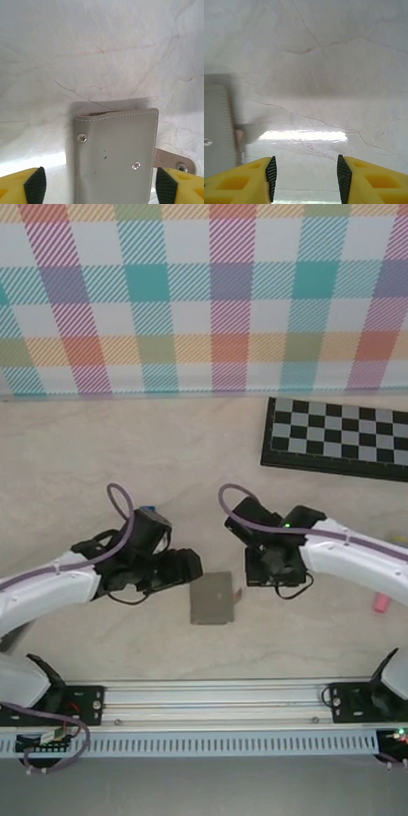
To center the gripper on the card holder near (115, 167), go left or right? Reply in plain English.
Easy: right.

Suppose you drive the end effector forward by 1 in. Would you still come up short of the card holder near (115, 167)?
yes

